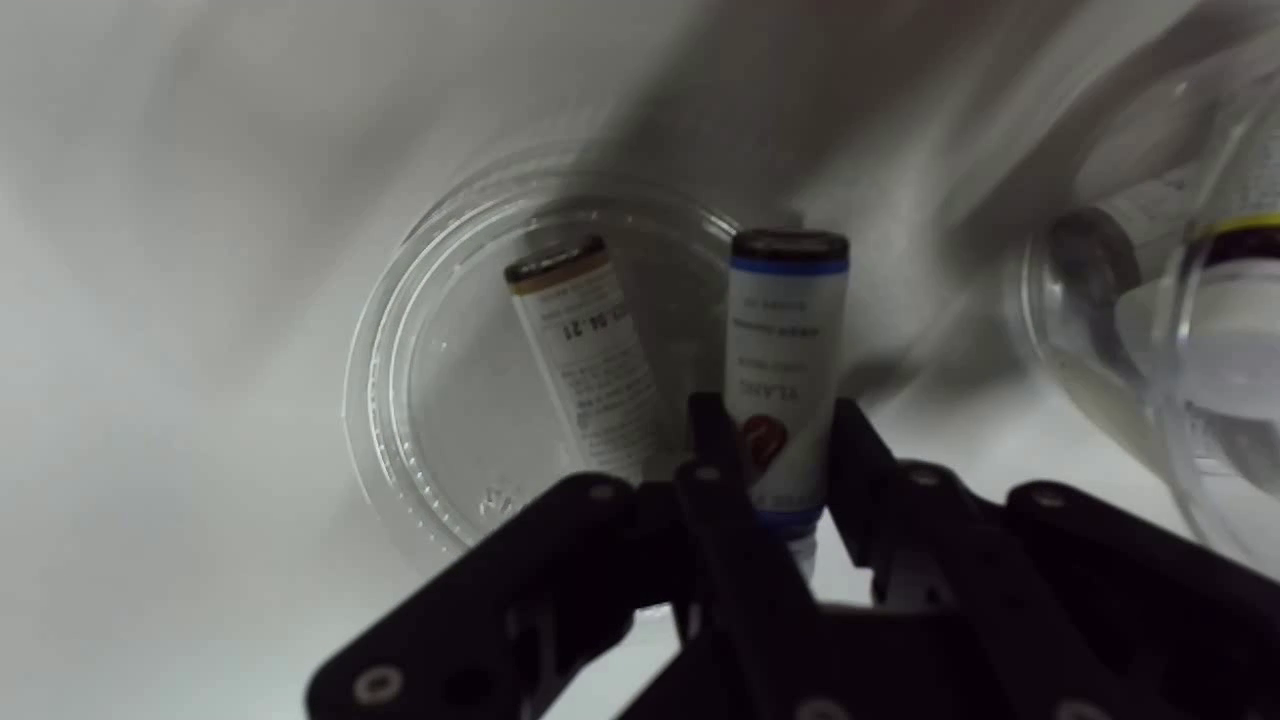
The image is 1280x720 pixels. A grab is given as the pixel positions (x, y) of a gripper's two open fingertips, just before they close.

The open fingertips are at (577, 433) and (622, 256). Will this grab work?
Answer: No

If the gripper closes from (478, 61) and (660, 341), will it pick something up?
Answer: No

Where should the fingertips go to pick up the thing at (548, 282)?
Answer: [[512, 374], [689, 320]]

